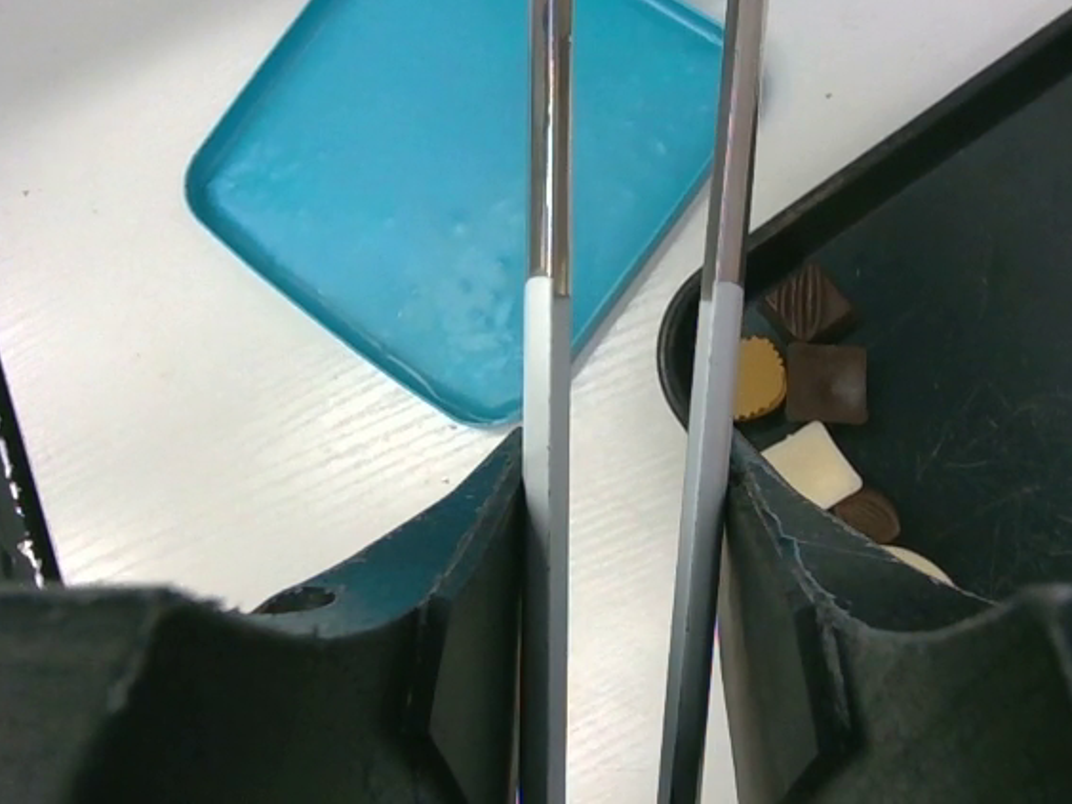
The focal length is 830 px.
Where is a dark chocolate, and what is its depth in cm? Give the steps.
Position in the image: (825, 399)
Edge pixels: (788, 382), (866, 385)
Apparent size = sqrt((866 - 788)**2 + (385 - 382)**2) = 78 px
True size ~ 2.6 cm
Depth = focal length * true size / apparent size = 830 * 2.6 / 78 = 27.7 cm
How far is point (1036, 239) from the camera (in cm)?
29.9
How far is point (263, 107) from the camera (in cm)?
35.3
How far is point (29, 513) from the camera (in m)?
0.33
